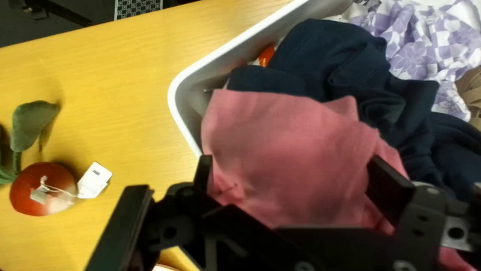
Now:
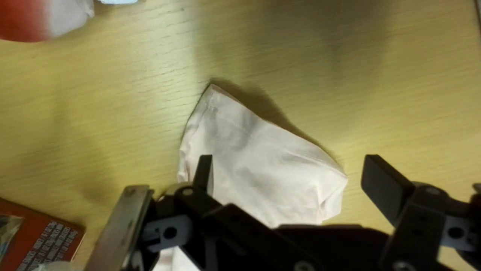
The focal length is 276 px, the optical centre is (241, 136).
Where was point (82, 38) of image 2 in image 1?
[78, 204]
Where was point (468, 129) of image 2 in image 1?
out of view
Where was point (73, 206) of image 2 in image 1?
out of view
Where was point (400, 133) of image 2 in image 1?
out of view
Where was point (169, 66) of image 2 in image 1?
hidden
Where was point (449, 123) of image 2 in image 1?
out of view
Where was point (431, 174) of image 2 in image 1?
out of view
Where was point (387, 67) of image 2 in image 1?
hidden
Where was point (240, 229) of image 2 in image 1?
on the gripper
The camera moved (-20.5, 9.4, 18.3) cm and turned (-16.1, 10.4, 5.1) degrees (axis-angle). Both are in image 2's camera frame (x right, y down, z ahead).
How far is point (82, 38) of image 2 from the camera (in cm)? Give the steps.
In image 1: (78, 204)
Lens distortion: small
With the camera's turn undone = (78, 204) rotated by (16.1, -10.4, -5.1) degrees = (14, 146)
Disparity in y = 146 - 38 = 108 px
Pixels from centre = 146 - 136 = 10 px
Depth = (focal length * move down - pixels from centre * move ahead) / disparity = (276 * 9.4 - 10 * 18.3) / 108 = (2594.4 - 183) / 108 = 2411.4 / 108 = 22.3 cm
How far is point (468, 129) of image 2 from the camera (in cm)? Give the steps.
In image 1: out of view, so can't triangulate
Estimated depth: about 29.2 cm
